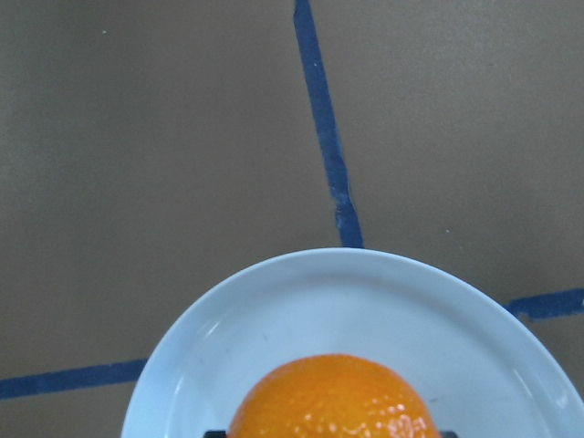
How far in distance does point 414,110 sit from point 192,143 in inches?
4.33

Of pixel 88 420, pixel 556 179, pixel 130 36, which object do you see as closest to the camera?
pixel 556 179

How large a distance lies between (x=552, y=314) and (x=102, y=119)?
236 mm

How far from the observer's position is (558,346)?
0.168 m

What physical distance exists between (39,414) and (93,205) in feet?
0.354

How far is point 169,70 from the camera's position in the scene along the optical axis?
0.739ft

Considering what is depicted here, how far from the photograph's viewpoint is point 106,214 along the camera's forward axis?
0.220 metres

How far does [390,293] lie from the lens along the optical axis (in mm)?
177

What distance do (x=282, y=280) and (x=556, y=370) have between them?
0.357ft

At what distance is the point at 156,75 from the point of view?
0.227m

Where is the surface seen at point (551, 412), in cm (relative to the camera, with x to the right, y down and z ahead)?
(9.7, 7.3, 15.7)

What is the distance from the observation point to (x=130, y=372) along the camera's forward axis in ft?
0.669

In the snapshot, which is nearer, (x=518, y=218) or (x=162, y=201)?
(x=518, y=218)

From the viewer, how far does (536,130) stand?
0.183m

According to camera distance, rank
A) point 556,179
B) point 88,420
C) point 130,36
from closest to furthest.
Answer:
point 556,179 < point 88,420 < point 130,36

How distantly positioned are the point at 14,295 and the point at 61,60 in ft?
0.438

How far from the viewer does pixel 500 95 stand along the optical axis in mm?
189

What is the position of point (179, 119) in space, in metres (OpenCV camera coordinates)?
(-0.059, -0.051, 0.219)

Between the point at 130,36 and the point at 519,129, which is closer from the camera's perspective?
the point at 519,129

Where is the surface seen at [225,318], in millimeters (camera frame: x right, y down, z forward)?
(-30, 45, 188)

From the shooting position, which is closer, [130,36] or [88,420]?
[88,420]

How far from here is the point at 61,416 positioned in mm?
208

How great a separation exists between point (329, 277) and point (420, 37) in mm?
121
